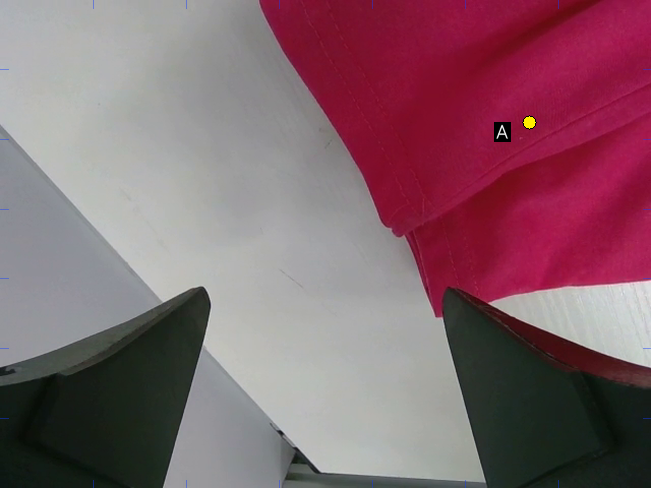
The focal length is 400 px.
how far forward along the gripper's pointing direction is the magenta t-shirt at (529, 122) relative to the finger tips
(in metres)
0.027
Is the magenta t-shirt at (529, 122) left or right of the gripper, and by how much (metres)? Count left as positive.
-0.066
